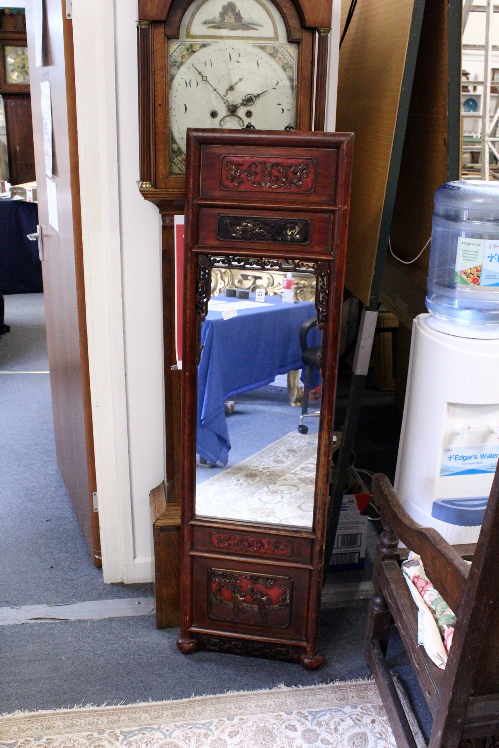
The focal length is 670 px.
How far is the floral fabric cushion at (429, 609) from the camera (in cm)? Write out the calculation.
Edge pixels: (418, 554), (443, 669)
True size: about 28.3 cm
Size in the image = sqrt((443 - 418)^2 + (669 - 554)^2) = 118 px
Depth = focal length * true size / size in the image = 670 * 28.3 / 118 = 160.7 cm
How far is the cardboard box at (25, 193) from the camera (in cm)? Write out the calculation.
Edge pixels: (9, 191), (36, 191)
True size: about 24.1 cm
Size in the image = 36 - 9 = 27 px
Depth = focal length * true size / size in the image = 670 * 24.1 / 27 = 598.0 cm
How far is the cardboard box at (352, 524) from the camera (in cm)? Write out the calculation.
Edge pixels: (353, 465), (332, 571)
True size: about 38.9 cm
Size in the image = sqrt((353 - 332)^2 + (571 - 465)^2) = 108 px
Depth = focal length * true size / size in the image = 670 * 38.9 / 108 = 241.3 cm
